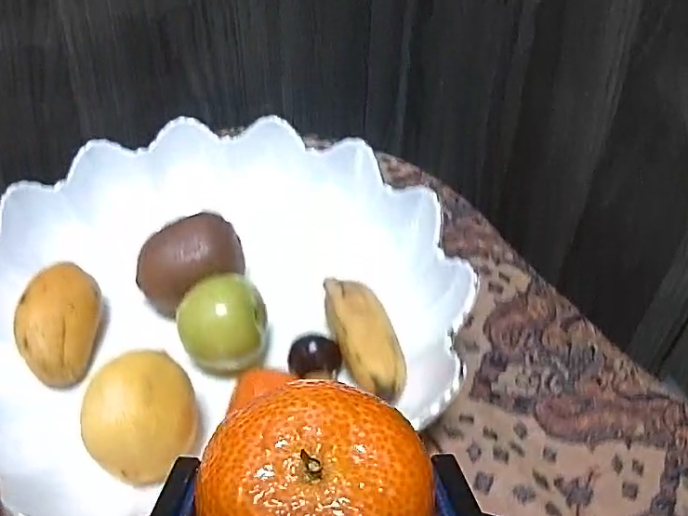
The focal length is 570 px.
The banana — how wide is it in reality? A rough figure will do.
1 inch
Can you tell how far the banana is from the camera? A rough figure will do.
11 inches
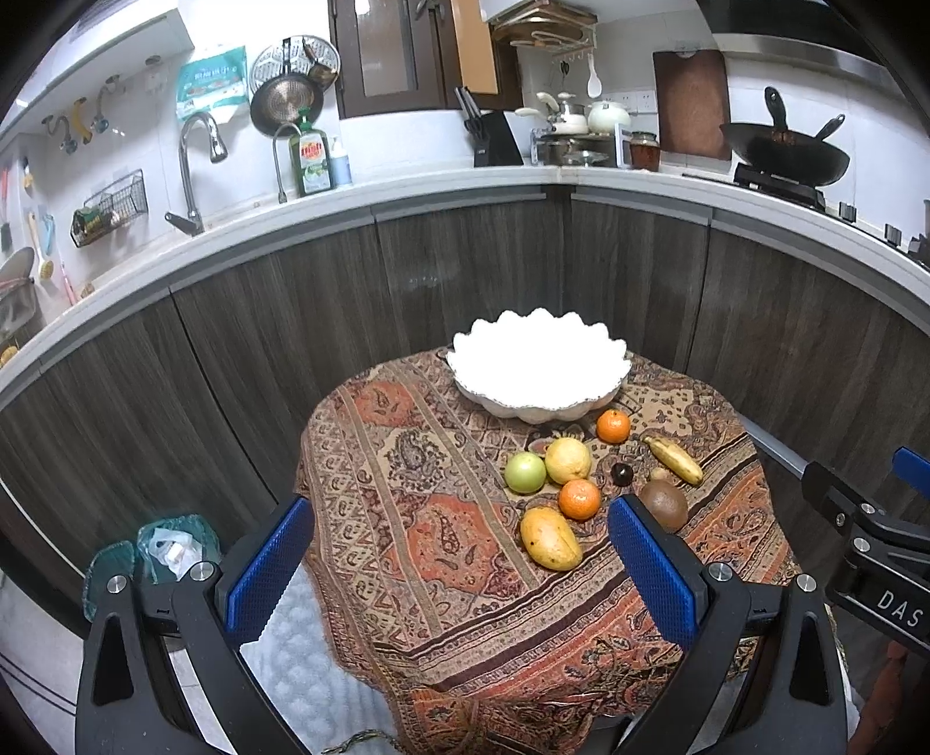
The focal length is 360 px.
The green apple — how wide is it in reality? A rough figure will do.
2 inches
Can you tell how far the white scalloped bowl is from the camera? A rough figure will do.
24 inches
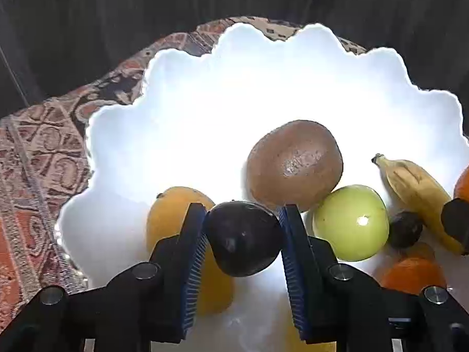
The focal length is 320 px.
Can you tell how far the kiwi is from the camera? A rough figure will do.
7 inches
